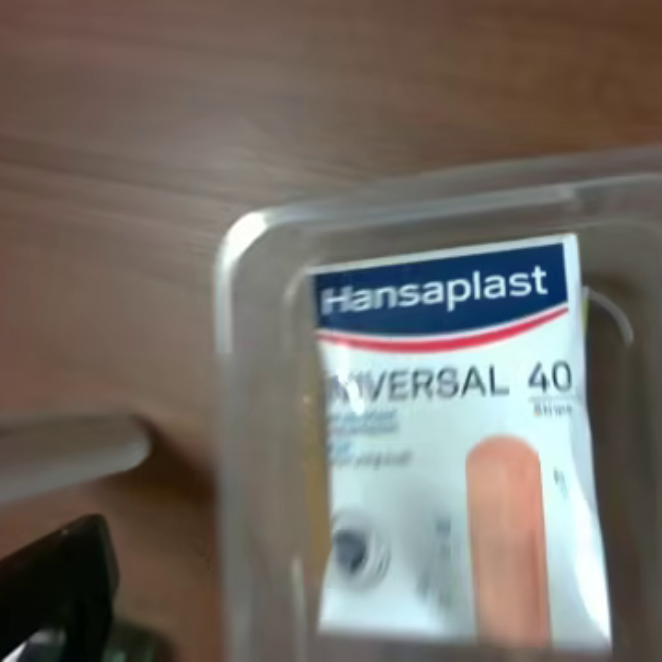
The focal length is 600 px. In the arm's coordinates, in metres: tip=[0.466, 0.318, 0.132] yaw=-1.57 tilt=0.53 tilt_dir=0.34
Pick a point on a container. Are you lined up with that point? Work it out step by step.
Container: pixel (655, 208)
Where the gripper would land: (463, 477)
Error right in the picture ≈ 0.065 m
Error up in the picture ≈ 0.091 m
Picture right, in the arm's axes = (cos(yaw), sin(yaw)) = (cos(-1.57), sin(-1.57)) = (0.001, -1.000)
Picture up, in the arm's axes = (-sin(yaw), cos(yaw)) = (1.000, 0.001)
Move = error right * picture right + error up * picture up = 0.065 * (0.001, -1.000) + 0.091 * (1.000, 0.001) = (0.091, -0.065) m
Target = tip + move = (0.466, 0.318) + (0.091, -0.065) = (0.557, 0.253) m
Distance to move = sqrt(0.091^2 + (-0.065)^2) = 0.112 m
Lined up (within 0.02 m)? 0.112 >= 0.02, so no
